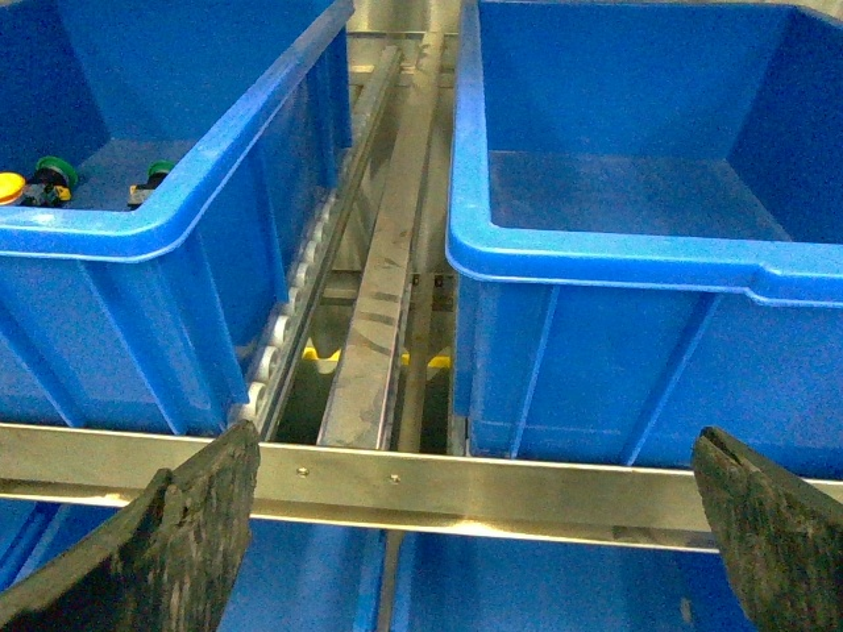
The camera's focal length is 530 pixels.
Input: If a curtain were drawn across the photo starting from the right edge, would the roller track seen at (x=283, y=331) be hidden before the centre is?
Output: No
Input: After a horizontal flip of this photo, the roller track seen at (x=283, y=331) would be on which side of the gripper: left or right?
Output: Right
